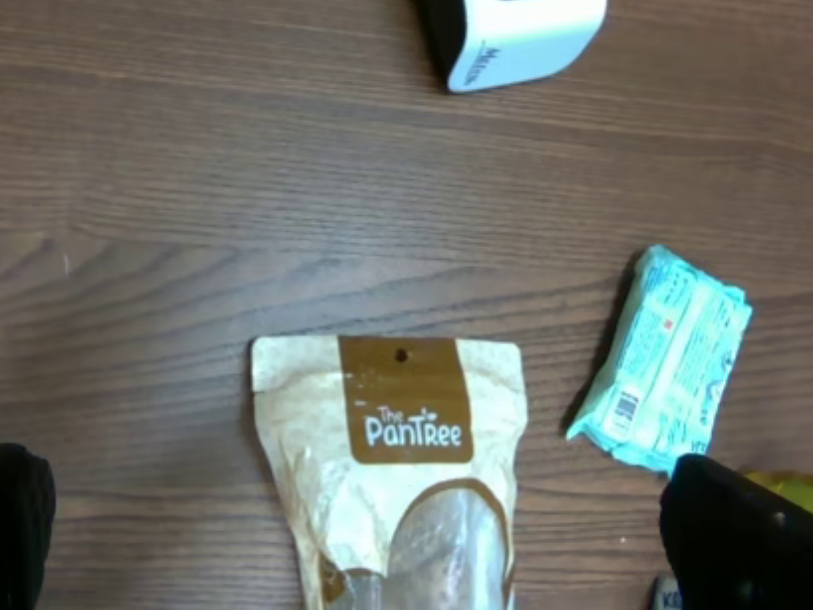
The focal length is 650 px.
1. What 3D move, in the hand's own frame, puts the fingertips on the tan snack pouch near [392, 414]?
right 20 mm, down 137 mm, forward 178 mm
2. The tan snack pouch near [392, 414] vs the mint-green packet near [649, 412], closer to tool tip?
tan snack pouch
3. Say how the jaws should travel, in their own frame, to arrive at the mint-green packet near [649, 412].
right 166 mm, down 166 mm, forward 214 mm
